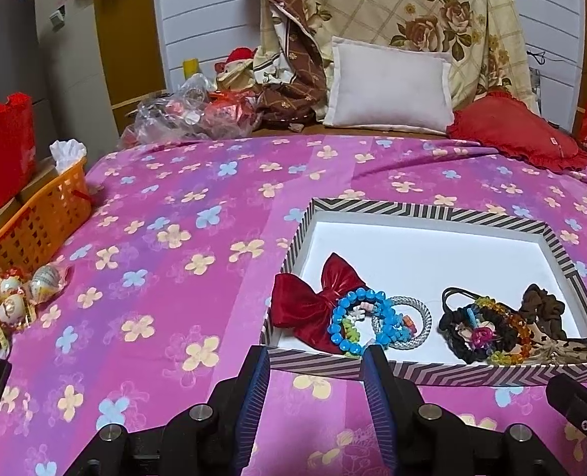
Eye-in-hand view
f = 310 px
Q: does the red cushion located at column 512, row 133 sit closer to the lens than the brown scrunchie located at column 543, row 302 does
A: No.
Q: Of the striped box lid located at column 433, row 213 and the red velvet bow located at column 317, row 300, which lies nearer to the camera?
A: The red velvet bow.
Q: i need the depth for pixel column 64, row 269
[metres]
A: 0.37 metres.
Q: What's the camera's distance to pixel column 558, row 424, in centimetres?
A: 15 centimetres.
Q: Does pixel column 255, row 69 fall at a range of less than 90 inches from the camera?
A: Yes.
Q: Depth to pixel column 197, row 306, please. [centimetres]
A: 31 centimetres.
